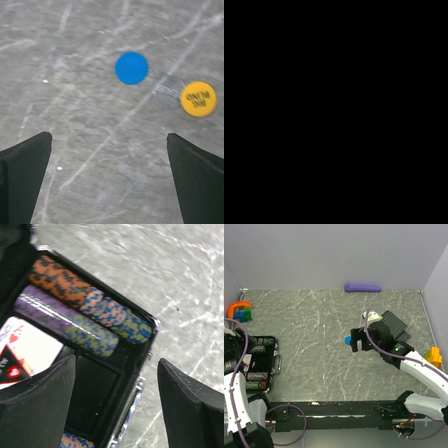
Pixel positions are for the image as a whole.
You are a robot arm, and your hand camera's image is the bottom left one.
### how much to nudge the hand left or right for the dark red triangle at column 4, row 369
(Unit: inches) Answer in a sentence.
The TCP must translate sideways to align with the dark red triangle at column 4, row 369, by 5.4 inches left.

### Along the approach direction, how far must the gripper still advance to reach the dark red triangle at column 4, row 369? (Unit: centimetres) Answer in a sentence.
The gripper's remaining advance to be level with the dark red triangle at column 4, row 369 is 4.0 centimetres.

